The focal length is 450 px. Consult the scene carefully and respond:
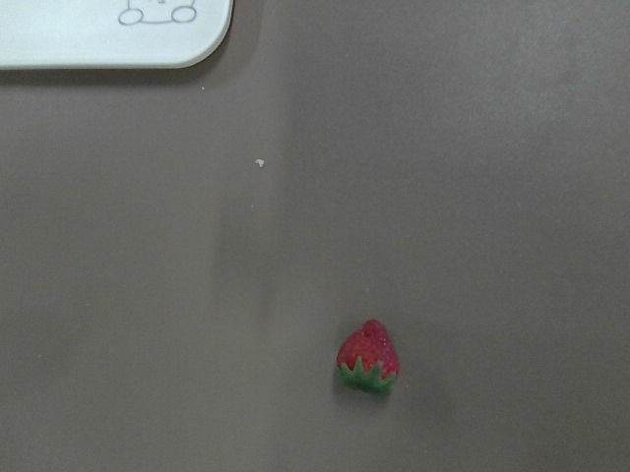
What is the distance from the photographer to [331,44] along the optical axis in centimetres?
25.5

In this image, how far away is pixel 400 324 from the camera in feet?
0.738

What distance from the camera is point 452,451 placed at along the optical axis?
8.33 inches

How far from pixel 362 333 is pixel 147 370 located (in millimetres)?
123

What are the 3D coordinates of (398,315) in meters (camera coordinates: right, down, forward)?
(0.041, 0.040, 0.226)

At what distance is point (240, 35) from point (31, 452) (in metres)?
0.271

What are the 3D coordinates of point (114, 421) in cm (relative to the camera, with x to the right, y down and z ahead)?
(-11.2, 10.4, 25.2)

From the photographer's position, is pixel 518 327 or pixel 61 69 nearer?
pixel 518 327

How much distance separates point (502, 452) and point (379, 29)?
222mm

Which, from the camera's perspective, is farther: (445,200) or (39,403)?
(39,403)

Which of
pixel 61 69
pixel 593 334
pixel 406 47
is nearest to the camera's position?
pixel 593 334

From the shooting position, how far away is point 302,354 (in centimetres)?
23.3

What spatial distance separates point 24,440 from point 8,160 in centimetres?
17.3

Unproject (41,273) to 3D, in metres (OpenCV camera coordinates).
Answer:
(-0.167, 0.024, 0.277)

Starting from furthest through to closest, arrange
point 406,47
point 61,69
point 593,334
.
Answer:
point 61,69, point 406,47, point 593,334

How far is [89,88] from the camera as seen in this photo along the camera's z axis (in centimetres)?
28.8

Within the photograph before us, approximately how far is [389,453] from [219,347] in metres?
0.101

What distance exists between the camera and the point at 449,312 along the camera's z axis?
0.221 m

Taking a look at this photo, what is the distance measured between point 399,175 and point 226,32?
13.6cm

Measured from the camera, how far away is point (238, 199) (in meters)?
0.254

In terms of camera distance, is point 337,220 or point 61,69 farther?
point 61,69

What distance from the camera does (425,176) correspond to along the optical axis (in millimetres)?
233

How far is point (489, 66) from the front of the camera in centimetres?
23.3
